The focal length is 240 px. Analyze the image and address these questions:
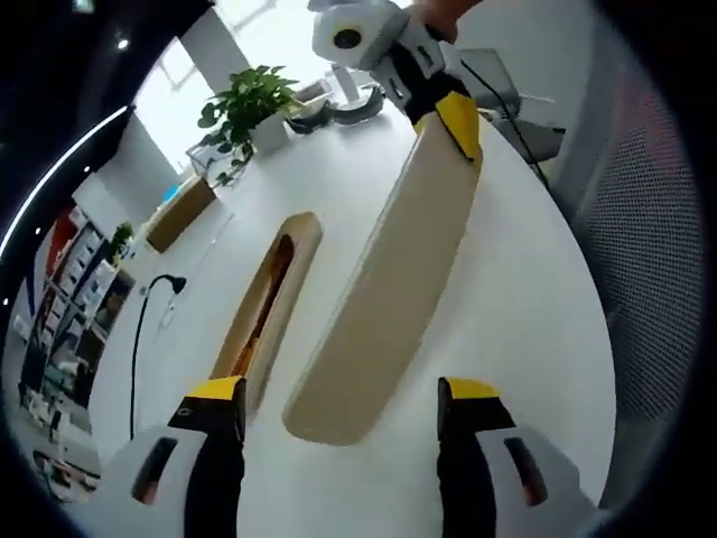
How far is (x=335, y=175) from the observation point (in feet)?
1.280

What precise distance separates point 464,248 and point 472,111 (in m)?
0.118

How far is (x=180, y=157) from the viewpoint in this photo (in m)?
3.002

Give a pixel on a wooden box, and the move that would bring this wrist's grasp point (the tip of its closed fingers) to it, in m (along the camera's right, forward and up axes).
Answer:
(179,211), offset (-0.585, 0.519, 0.260)

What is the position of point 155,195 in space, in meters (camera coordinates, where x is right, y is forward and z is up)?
(-4.330, 3.722, 1.699)

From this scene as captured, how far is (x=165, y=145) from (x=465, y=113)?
4830mm

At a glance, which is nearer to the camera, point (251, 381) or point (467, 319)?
point (467, 319)

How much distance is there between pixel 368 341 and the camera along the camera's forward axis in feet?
0.397

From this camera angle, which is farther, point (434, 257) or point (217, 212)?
point (217, 212)

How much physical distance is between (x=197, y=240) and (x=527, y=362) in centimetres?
65.5

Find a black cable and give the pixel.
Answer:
[140, 325]

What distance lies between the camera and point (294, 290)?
0.776 ft

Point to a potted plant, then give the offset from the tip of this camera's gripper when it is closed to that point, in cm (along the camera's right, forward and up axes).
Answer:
[249, 107], offset (-35.5, 50.8, 63.3)

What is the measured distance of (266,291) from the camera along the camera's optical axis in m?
0.250

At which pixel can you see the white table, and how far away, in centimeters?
[525,325], 13.2 centimeters

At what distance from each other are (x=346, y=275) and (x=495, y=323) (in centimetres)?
14.2

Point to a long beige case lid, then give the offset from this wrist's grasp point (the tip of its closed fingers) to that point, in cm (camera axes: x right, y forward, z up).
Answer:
(387, 280), offset (2.2, -0.2, 4.6)

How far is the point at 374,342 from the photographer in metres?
0.123

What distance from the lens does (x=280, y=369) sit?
0.190 metres

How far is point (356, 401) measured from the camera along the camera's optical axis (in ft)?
0.400

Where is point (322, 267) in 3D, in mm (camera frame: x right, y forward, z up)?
(-30, 251, 5)

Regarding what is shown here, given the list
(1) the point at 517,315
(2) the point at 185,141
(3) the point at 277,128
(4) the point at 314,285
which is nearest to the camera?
(1) the point at 517,315
